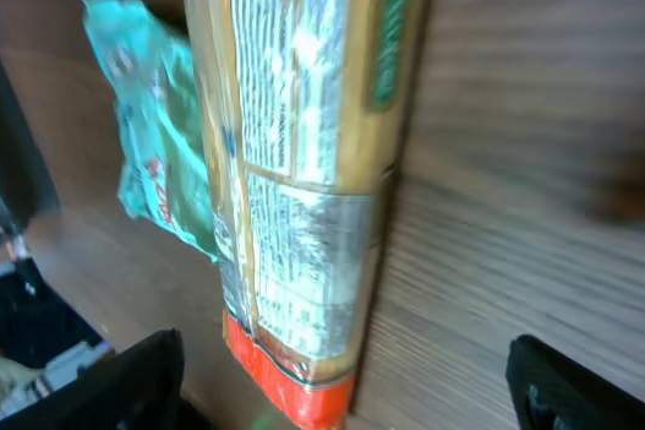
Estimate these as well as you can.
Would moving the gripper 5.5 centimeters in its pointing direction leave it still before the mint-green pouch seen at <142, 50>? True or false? true
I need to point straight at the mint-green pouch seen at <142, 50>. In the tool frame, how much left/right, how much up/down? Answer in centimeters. left by 8.7 / up by 6.2
